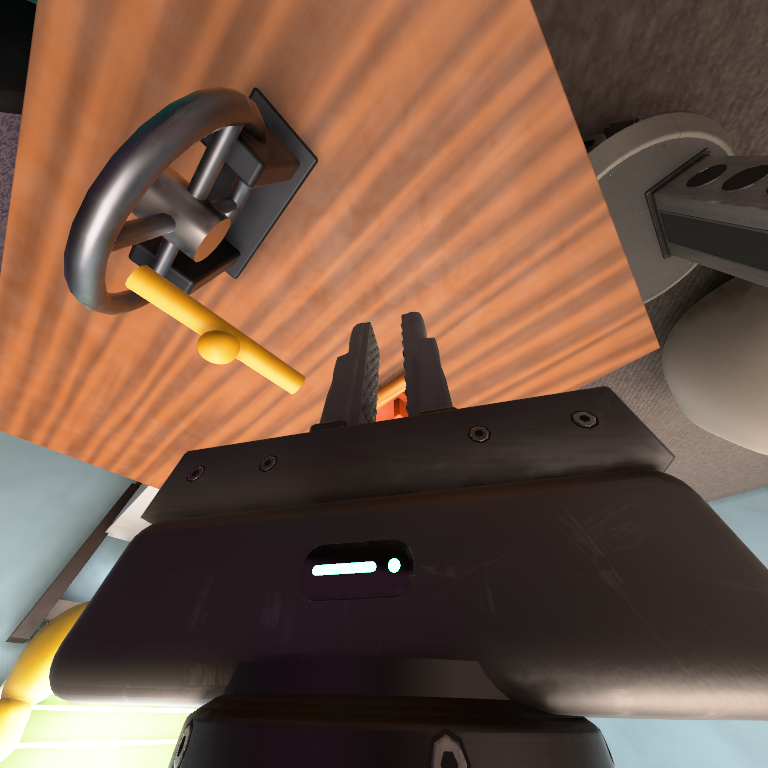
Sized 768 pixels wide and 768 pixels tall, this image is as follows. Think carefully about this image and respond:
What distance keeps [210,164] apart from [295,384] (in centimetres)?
15.7

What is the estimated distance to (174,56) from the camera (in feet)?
0.76

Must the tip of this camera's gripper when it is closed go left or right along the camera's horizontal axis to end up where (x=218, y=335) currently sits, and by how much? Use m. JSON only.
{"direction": "left", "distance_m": 0.100}

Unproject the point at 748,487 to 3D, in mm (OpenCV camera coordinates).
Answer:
(2797, 794, 2098)

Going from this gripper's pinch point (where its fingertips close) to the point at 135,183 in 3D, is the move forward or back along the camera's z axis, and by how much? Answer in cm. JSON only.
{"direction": "back", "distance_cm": 2.1}

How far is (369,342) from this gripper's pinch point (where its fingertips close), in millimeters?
22

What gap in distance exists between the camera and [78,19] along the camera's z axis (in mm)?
220

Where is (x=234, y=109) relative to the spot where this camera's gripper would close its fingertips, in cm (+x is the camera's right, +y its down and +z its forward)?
(-8.8, -12.8, 0.4)

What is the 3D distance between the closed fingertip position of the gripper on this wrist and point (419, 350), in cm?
4.3

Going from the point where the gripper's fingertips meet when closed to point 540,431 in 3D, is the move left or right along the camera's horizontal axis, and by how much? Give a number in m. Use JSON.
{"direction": "right", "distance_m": 0.029}

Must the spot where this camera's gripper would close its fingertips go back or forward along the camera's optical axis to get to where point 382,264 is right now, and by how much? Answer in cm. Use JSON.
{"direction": "forward", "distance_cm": 18.7}

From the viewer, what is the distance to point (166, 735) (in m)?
1.53

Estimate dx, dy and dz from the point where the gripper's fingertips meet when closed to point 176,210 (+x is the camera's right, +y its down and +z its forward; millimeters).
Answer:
(-146, -92, 38)

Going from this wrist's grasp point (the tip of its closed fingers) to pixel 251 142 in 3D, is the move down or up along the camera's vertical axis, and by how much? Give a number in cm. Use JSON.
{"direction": "up", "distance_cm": 14.4}

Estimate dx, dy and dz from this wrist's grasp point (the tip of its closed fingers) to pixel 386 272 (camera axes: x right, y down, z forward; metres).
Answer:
(0.000, -0.112, 0.193)

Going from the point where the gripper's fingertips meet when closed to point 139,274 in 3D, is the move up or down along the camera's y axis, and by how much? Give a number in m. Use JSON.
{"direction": "up", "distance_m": 0.031}

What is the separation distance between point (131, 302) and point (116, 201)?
0.12 m

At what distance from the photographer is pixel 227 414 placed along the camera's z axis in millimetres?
510

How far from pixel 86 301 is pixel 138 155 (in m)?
0.10

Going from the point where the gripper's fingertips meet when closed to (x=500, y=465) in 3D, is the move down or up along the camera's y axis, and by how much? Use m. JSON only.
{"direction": "down", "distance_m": 0.043}
